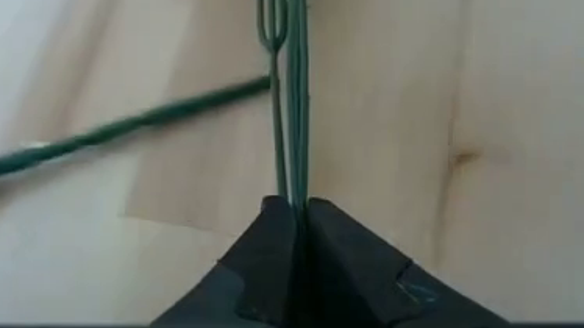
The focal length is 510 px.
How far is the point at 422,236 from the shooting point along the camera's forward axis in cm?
13.2

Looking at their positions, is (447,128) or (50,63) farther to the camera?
(50,63)

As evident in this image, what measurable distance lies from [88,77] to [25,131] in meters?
0.028

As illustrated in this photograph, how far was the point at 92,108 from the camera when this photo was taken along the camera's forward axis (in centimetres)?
16.5

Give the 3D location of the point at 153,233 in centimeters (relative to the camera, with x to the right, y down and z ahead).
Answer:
(-4.0, 2.0, 14.4)

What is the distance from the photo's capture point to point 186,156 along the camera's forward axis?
152 mm

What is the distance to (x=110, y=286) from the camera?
0.139 meters

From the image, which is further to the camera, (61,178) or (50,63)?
(50,63)

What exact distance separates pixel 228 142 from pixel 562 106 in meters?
0.093

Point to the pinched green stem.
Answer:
(288, 49)

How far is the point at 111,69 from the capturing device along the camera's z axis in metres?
0.171

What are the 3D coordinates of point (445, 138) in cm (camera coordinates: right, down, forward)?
(4.2, -0.7, 14.1)

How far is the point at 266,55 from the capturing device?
162 millimetres

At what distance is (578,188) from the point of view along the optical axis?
0.428ft

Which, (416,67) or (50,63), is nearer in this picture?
(416,67)

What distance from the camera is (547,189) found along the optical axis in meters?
0.131

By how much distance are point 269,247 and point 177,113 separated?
89mm

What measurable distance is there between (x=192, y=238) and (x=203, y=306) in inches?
3.18
